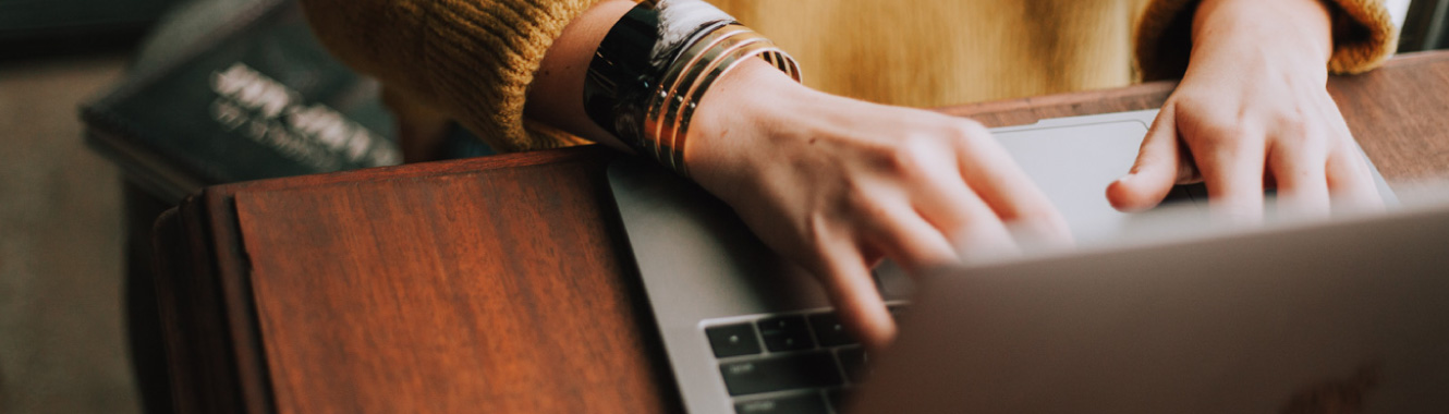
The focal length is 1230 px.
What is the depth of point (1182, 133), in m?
0.515
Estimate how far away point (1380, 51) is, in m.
0.574
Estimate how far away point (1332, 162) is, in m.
0.498
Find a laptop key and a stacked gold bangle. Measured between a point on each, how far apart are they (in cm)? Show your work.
Laptop key: pixel (781, 374), depth ≈ 40.7 cm
Stacked gold bangle: pixel (698, 83), depth ≈ 48.6 cm
Offset across the image ≈ 10.8 cm
Depth offset = 48.6 − 40.7 = 7.9 cm
Distance = √(offset across the image² + depth offset²) = √(10.8² + 7.9²) = 13.4 cm
